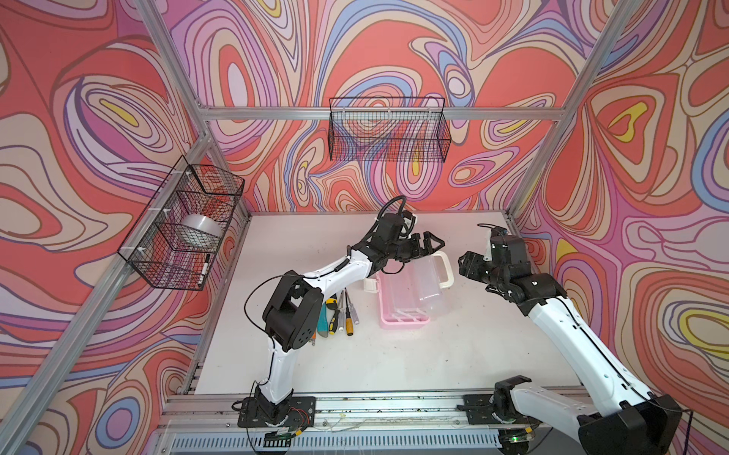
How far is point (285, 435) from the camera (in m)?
0.708
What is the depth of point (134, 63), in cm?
68.4
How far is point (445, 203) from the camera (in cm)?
125.8
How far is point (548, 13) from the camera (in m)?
0.748
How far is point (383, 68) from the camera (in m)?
0.855
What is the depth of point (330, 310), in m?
0.938
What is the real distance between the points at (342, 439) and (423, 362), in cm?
29.9
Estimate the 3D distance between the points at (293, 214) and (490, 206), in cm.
90.8
